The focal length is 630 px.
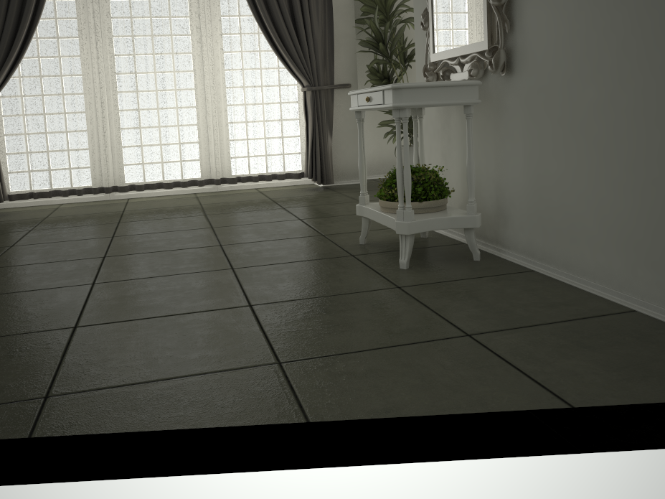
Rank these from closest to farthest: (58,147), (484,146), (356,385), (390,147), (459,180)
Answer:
(356,385), (484,146), (459,180), (58,147), (390,147)

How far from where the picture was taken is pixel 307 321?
2174 millimetres

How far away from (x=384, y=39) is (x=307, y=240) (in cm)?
282

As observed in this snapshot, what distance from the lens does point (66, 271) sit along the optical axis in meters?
3.09

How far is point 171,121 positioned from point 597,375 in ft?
15.5

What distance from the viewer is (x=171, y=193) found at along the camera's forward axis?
6.00 metres

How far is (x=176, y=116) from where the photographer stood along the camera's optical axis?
5.62 meters

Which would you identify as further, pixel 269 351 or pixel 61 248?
pixel 61 248

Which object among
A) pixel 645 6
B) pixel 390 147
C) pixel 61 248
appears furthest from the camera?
pixel 390 147

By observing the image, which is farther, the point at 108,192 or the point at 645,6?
the point at 108,192

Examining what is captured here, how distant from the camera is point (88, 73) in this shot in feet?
17.4

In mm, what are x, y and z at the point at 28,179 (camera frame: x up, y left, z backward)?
(599, 2637, -5409)

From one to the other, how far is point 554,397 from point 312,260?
1642 millimetres

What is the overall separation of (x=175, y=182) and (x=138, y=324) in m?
3.70

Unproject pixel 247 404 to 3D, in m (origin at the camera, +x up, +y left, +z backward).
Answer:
(-0.37, 0.21, -1.59)

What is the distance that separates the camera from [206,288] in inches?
104

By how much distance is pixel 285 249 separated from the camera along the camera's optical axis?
3.33 metres

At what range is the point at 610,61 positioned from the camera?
2103 millimetres

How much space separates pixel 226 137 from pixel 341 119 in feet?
3.74

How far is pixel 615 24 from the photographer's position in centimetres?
205

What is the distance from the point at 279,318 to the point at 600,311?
1.07 m

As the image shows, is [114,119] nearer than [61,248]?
No

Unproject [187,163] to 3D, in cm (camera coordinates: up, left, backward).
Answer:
(78, 132, -571)
